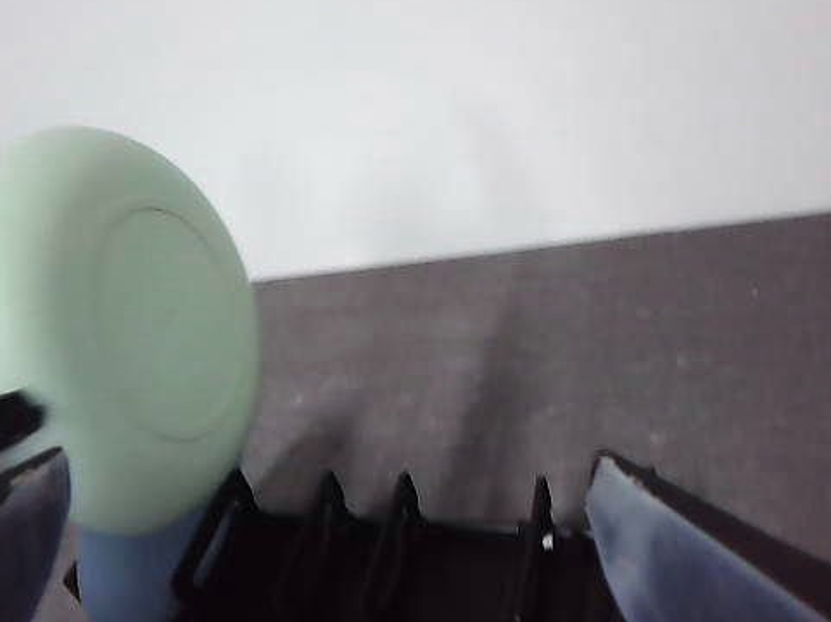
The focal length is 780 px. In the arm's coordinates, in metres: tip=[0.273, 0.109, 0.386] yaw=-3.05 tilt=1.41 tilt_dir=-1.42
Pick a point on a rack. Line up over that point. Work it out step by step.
Rack: pixel (456, 595)
Where the gripper would land: below the picture
Offset right in the picture ≈ -0.020 m
Offset up in the picture ≈ 0.259 m
Picture right, in the arm's axes = (cos(yaw), sin(yaw)) = (cos(-3.05), sin(-3.05)) = (-0.996, -0.091)
Picture up, in the arm's axes = (-sin(yaw), cos(yaw)) = (0.091, -0.996)
Move = offset right × picture right + offset up × picture up = -0.020 × (-0.996, -0.091) + 0.259 × (0.091, -0.996) = (0.043, -0.256) m
Goal = tip + move = (0.273, 0.109) + (0.043, -0.256) = (0.316, -0.147) m
Distance to move = √(0.043² + (-0.256)²) = 0.260 m
Already lined up (within 0.02 m)? 0.260 ≥ 0.02, so no
